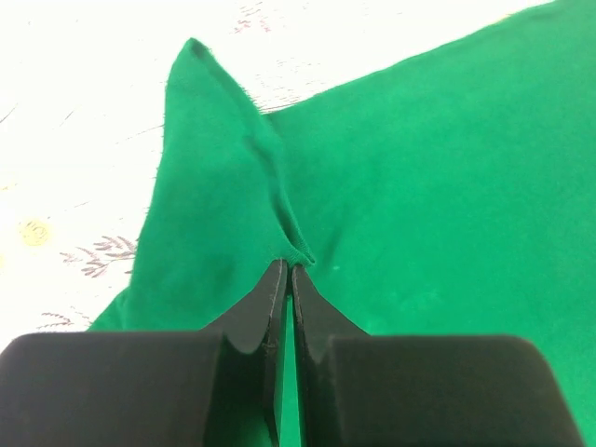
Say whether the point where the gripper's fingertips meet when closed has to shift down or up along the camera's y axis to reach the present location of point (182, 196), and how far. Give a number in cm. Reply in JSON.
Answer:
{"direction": "up", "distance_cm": 3.6}

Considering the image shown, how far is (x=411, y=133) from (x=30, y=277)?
25.6 centimetres

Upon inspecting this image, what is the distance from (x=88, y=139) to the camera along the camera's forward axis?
0.222 m

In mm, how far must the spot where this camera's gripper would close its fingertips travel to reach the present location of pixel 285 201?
74

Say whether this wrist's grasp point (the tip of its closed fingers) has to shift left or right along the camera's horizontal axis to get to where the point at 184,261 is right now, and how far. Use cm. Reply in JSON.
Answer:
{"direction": "left", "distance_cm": 6.1}

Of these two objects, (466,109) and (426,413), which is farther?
(466,109)

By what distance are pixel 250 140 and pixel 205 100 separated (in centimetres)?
3.4

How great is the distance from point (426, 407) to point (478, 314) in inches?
9.16

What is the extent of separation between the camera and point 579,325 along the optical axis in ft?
0.765

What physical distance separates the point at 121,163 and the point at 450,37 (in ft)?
0.701

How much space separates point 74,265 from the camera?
0.757ft

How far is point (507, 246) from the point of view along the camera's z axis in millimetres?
227

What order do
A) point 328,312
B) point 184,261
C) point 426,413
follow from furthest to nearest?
point 184,261 > point 328,312 > point 426,413

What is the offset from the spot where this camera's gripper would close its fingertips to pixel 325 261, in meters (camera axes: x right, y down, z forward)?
(0.023, 0.003, 0.078)

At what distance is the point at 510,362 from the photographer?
0.102ft

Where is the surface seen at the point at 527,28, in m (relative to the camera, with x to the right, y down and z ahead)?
(0.141, -0.118, 0.215)

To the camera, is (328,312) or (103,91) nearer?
(328,312)

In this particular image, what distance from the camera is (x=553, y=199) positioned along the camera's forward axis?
224mm

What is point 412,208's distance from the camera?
0.225m

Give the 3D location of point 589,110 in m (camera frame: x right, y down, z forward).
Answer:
(0.182, -0.071, 0.220)

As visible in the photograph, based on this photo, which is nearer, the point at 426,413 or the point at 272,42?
the point at 426,413

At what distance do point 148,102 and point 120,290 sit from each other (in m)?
0.118

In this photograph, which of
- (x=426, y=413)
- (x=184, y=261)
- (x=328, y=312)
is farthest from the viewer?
(x=184, y=261)

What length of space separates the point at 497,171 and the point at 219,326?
8.21 inches

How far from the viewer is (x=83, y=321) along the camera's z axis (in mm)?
235

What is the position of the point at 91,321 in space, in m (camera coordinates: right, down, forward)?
(-0.129, 0.061, 0.235)

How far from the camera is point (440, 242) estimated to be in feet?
0.744
